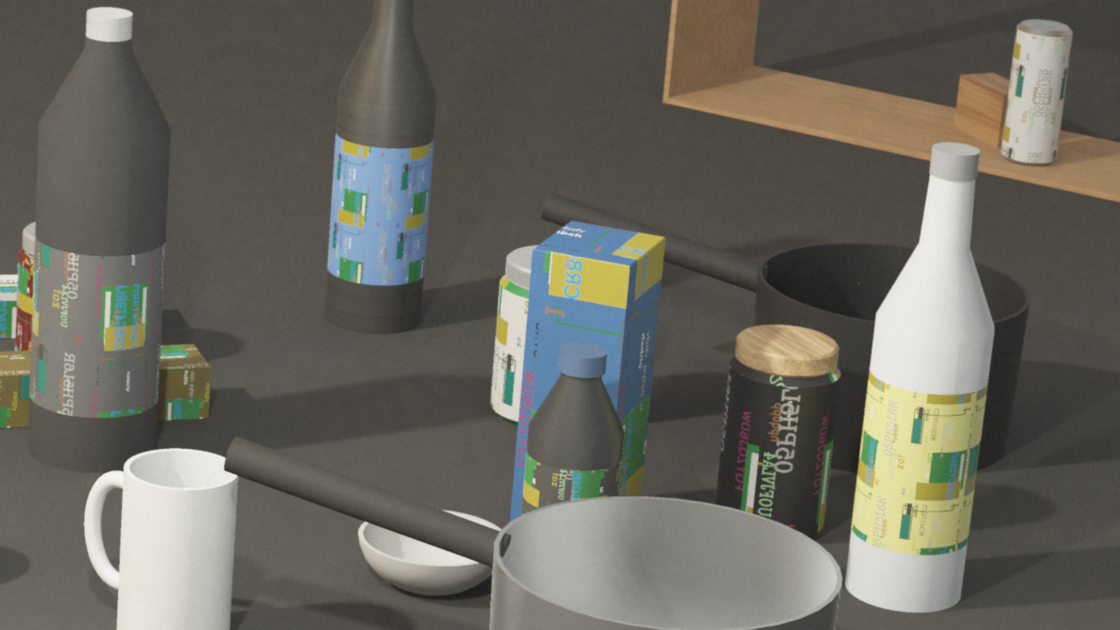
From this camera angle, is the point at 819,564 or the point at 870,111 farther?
the point at 870,111

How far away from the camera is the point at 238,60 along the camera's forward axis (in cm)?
342.9

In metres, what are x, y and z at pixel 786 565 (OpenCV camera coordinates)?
(0.134, 0.148, 2.010)

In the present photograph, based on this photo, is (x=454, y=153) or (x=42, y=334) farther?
(x=454, y=153)

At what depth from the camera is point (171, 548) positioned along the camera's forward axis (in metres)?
2.007

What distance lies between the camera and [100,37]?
7.385ft

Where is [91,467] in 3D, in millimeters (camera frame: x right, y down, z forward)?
(-319, 104, 2314)

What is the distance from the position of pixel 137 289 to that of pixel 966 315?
55.9 centimetres

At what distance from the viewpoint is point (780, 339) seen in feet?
7.485

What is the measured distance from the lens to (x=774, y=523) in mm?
2013

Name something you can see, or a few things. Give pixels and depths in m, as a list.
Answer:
- bottle (925,408): 2.156 m

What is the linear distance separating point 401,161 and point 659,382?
10.25 inches

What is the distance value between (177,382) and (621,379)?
14.95 inches

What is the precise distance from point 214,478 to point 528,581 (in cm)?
20.5

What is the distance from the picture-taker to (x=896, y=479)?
7.135 ft

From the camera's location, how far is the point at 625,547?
204.1 centimetres

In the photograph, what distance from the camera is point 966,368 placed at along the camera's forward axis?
2152 mm

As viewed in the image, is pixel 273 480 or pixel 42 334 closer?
pixel 273 480
